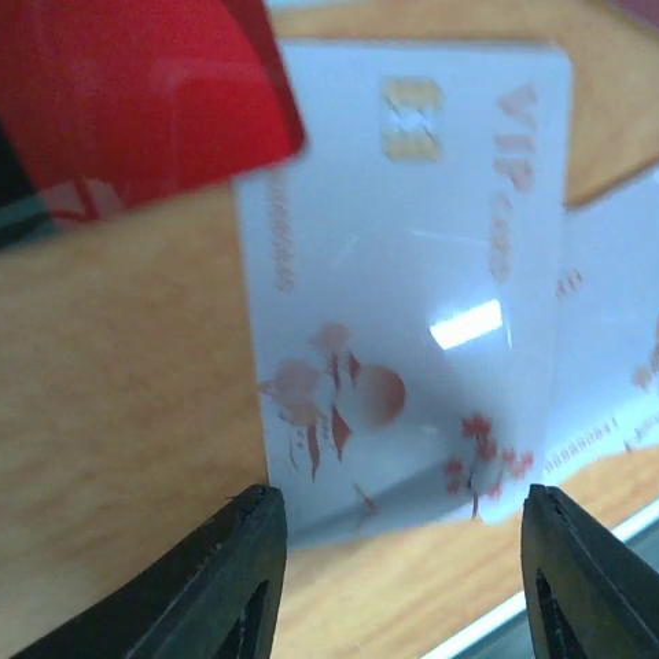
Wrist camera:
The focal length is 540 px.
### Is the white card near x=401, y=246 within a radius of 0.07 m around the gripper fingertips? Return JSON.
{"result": true}

